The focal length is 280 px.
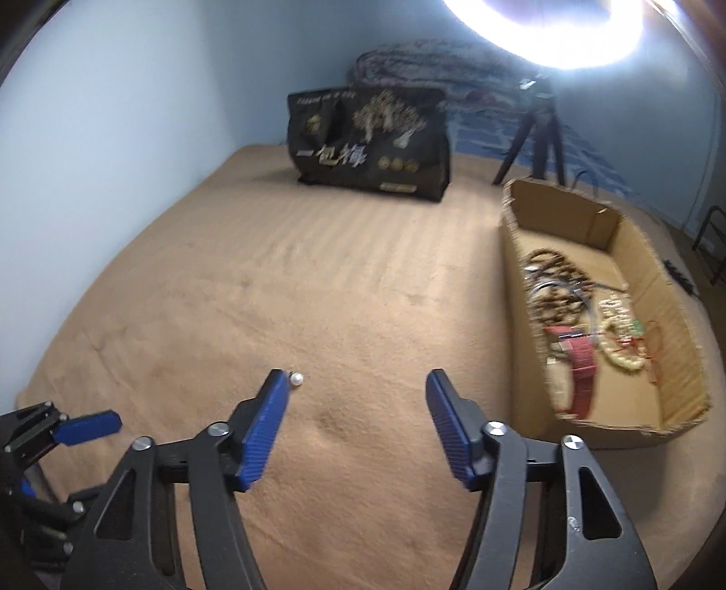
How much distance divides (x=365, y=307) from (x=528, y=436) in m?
0.155

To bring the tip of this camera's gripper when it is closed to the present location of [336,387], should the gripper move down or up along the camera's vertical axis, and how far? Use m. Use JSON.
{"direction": "down", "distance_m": 0.021}

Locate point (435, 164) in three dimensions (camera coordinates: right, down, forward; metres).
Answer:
(0.094, -0.165, 0.297)

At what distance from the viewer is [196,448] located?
0.209ft

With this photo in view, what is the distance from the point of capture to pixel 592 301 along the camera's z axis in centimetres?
19.7

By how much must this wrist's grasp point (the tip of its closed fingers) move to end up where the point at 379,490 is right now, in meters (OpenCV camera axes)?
(0.012, 0.072, 0.005)

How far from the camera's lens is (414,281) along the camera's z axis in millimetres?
241

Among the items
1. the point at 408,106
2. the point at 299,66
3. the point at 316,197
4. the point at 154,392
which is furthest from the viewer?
the point at 299,66

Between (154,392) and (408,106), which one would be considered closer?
(154,392)

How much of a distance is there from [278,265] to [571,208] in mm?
333

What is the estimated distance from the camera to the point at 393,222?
307 millimetres

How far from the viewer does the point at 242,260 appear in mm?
288

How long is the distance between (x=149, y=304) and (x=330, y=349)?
231 mm

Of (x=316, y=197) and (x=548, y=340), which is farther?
(x=316, y=197)

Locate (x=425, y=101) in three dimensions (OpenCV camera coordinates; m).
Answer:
(0.080, -0.233, 0.257)

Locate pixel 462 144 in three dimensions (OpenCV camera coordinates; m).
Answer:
(0.245, -0.366, 0.541)

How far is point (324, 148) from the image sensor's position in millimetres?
352

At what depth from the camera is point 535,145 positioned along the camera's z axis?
0.800 feet

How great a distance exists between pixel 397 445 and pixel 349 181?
0.337m

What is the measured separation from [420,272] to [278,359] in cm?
14.3

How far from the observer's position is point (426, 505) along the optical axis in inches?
4.90

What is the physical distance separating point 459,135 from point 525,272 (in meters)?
0.616

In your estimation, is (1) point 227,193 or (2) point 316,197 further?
(1) point 227,193

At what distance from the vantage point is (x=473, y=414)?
0.264 feet

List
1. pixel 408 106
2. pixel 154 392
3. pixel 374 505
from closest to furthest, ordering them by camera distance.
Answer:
pixel 374 505, pixel 154 392, pixel 408 106

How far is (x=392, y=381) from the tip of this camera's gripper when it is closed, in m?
0.059

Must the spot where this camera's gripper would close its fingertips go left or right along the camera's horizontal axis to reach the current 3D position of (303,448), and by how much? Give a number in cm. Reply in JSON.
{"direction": "left", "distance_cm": 3.5}
